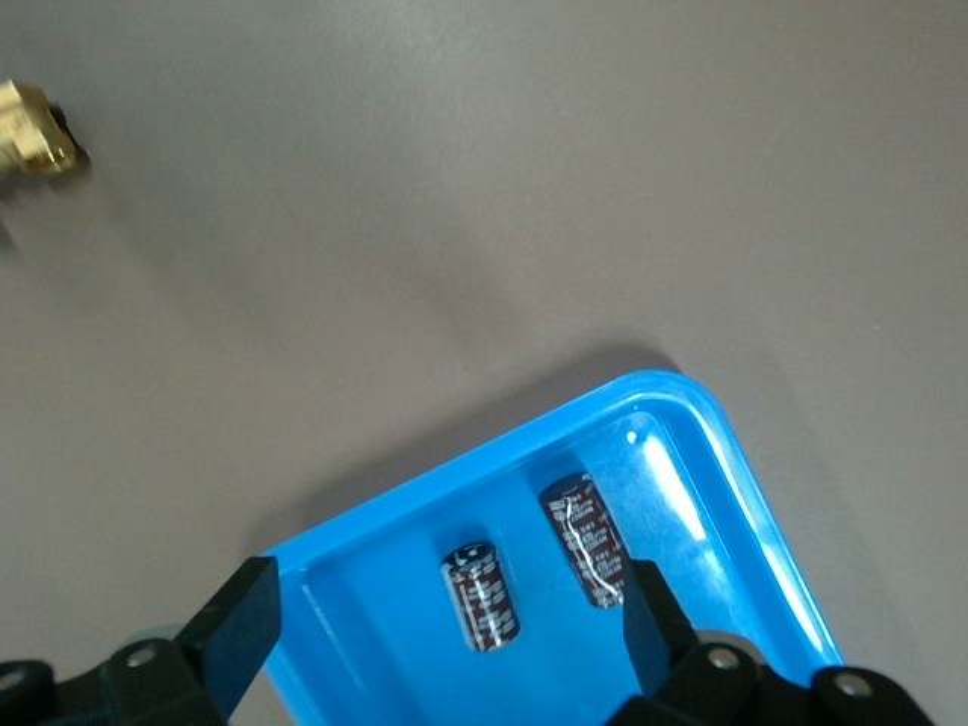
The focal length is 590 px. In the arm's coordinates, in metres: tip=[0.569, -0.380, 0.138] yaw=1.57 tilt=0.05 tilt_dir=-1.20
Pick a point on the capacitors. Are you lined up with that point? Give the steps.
Capacitors: at (483, 598)
Going straight down, the gripper lands at: (478, 475)
Offset right in the picture ≈ 0.001 m
Offset up in the picture ≈ -0.061 m
Picture right, in the arm's axes = (cos(yaw), sin(yaw)) = (cos(1.57), sin(1.57)) = (0.001, 1.000)
Picture up, in the arm's axes = (-sin(yaw), cos(yaw)) = (-1.000, 0.001)
Move = offset right × picture right + offset up × picture up = 0.001 × (0.001, 1.000) + (-0.061) × (-1.000, 0.001) = (0.061, 0.001) m
New position = tip + move = (0.569, -0.380) + (0.061, 0.001) = (0.630, -0.379) m
Length of the move = √(0.061² + 0.001²) = 0.061 m
Lined up (within 0.02 m)? 0.061 ≥ 0.02, so no
